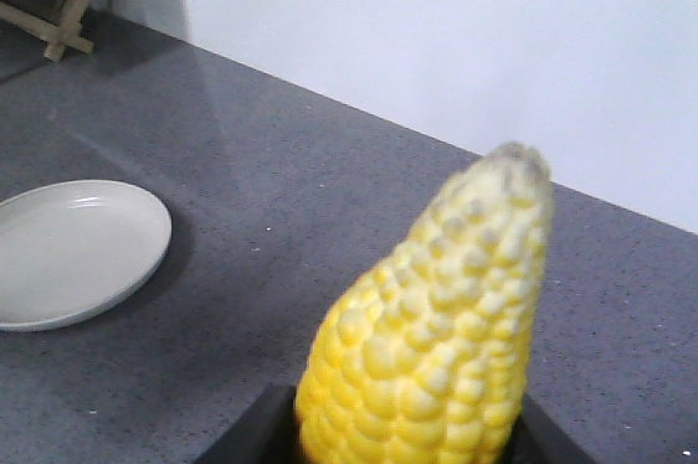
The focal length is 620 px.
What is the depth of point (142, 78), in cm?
83.6
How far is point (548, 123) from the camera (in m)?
0.62
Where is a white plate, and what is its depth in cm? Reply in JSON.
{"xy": [83, 242], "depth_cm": 59.0}
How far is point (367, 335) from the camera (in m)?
0.10
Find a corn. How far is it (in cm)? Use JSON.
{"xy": [412, 385], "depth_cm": 9.3}
